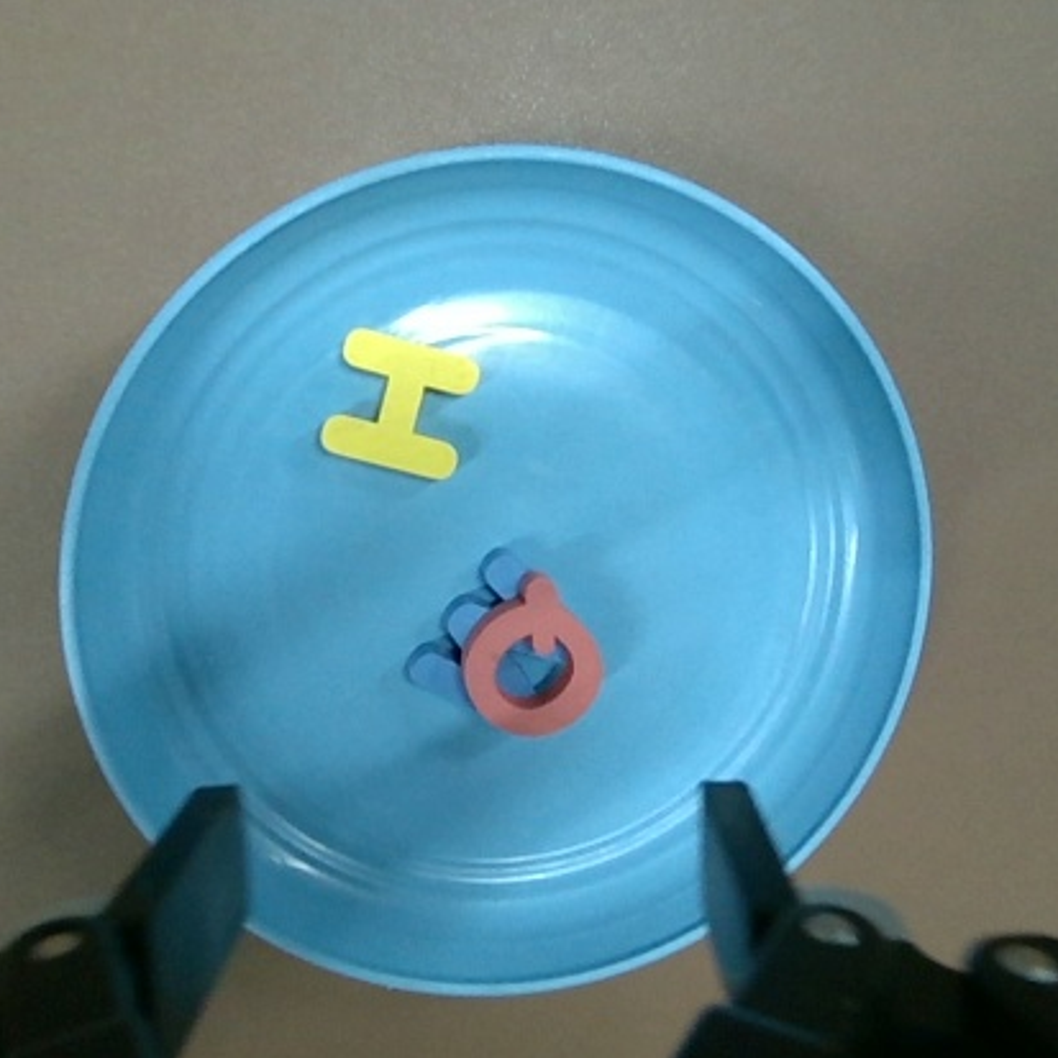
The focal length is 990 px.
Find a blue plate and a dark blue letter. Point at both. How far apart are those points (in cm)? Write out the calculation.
Blue plate: pixel (741, 498), depth: about 24.8 cm
Dark blue letter: pixel (462, 626), depth: about 23.7 cm
Difference in the image plane: about 7.5 cm
Depth difference = 24.8 - 23.7 = 1.1 cm
Distance = sqrt(difference in the image plane^2 + depth difference^2) = sqrt(7.5^2 + 1.1^2) = 7.6 cm
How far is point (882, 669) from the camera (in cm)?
24.2
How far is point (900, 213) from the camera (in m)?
0.25
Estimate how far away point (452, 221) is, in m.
0.22
